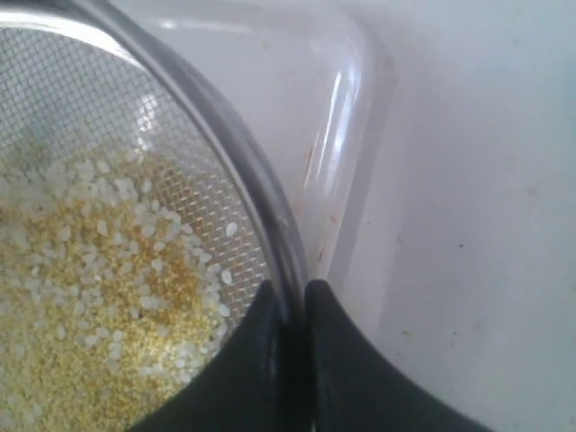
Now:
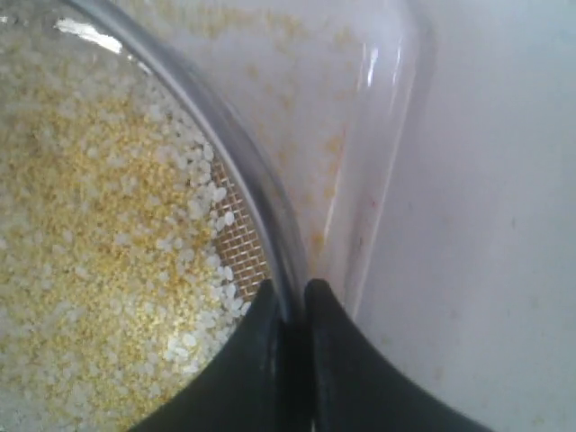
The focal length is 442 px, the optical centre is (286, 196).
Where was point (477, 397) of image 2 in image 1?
hidden
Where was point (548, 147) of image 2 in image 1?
[479, 187]
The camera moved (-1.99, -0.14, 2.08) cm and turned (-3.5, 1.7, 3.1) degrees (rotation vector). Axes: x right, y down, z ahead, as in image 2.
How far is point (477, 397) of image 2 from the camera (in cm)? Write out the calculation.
In image 1: hidden, so can't triangulate
Depth ≈ 17.0 cm
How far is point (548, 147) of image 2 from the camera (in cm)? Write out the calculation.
In image 1: (479, 187)
Lens distortion: small
Corrected for the turn = (479, 187) rotated by (3.5, -1.7, -3.1) degrees = (463, 150)
Disparity in x = 463 - 548 = -85 px
Pixels from centre = 463 - 286 = 177 px
Depth = (focal length * move right - pixels from centre * move ahead) / disparity = (442 * (-1.99) - 177 * 2.08) / (-85) = (-879.58 - 368.16) / (-85) = -1247.74 / (-85) = 14.7 cm
